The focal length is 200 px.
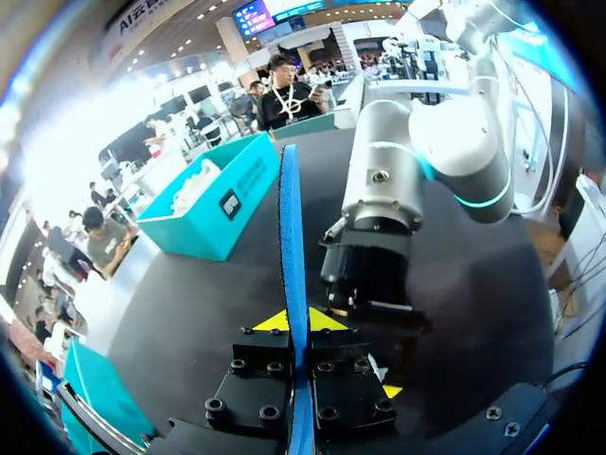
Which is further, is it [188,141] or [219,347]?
[188,141]

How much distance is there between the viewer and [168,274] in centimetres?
43.8

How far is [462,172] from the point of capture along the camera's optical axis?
5.74 inches

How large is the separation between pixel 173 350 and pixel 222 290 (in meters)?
0.167

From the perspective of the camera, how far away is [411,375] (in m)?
0.167

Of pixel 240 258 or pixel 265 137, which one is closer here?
pixel 240 258

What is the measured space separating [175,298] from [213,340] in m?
0.169

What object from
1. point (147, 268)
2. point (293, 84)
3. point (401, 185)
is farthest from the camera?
point (293, 84)

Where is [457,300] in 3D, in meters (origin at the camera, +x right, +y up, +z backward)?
(0.218, -0.096, -0.204)

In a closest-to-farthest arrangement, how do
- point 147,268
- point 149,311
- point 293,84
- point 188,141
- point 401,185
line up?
point 401,185, point 149,311, point 147,268, point 293,84, point 188,141

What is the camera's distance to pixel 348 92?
2.789 m

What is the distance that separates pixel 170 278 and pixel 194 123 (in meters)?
5.625

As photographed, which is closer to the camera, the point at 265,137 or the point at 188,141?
the point at 265,137

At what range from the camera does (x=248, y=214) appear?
0.475 m

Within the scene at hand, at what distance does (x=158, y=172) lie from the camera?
1.045 metres

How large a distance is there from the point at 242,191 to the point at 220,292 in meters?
0.235

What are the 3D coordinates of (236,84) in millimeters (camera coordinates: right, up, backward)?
(-2023, 4558, -4744)

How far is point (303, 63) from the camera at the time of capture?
4.279 meters

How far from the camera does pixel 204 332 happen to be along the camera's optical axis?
0.970 ft

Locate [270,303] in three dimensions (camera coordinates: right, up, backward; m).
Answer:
(-0.050, -0.115, -0.304)

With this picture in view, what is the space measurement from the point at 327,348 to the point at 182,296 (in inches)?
16.34

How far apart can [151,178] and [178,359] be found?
1.213 m

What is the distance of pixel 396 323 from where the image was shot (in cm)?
22.2
